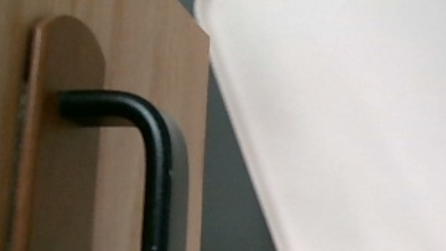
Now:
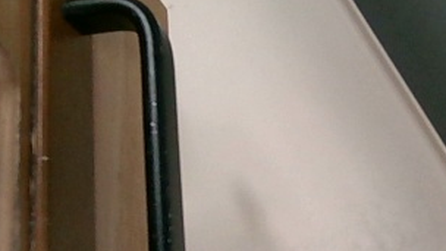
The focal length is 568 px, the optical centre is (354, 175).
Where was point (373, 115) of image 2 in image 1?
out of view
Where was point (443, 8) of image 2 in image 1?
out of view
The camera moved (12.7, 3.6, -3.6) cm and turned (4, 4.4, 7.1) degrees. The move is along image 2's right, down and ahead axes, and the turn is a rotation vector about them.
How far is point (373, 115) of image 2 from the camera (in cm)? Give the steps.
Match in image 1: out of view, so can't triangulate
Estimated depth ≈ 44.4 cm
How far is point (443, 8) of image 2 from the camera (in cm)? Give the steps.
Match in image 1: out of view, so can't triangulate
Estimated depth ≈ 46.1 cm
